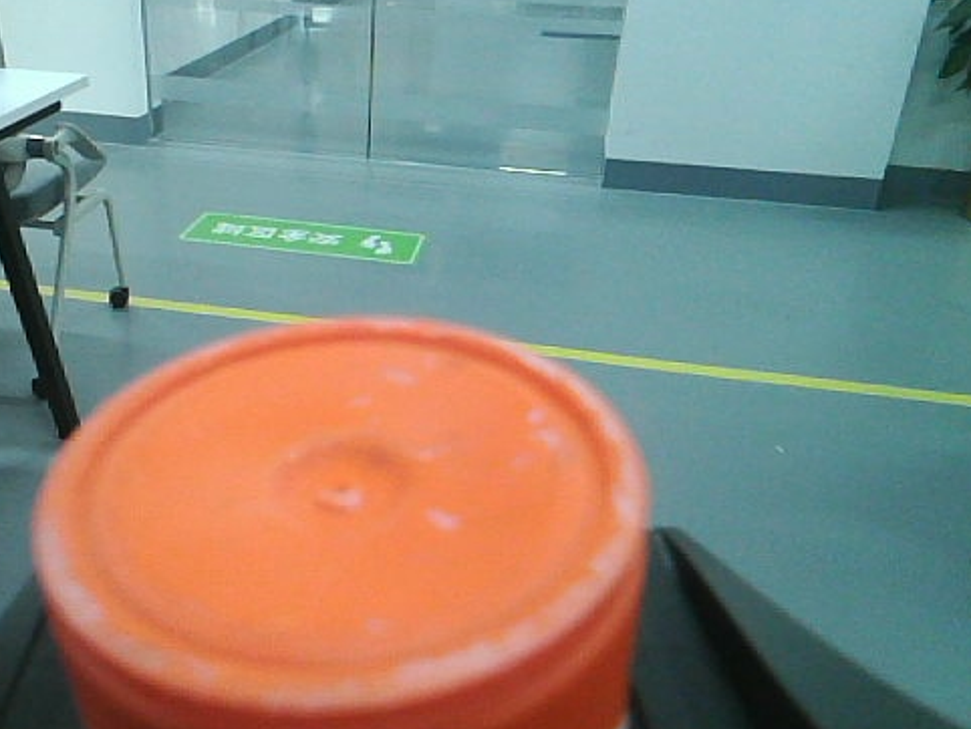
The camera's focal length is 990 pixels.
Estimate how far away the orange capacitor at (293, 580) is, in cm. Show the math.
Real span ≈ 4.4 cm
Opposite edges: (41, 580), (643, 580)
Span in the image = 643 - 41 = 602 px
Distance from the camera = focal length × real span / span in the image = 990 × 4.4 / 602 = 7.2 cm
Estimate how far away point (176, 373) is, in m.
0.093
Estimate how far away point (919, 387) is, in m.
2.408
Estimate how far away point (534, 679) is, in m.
0.065
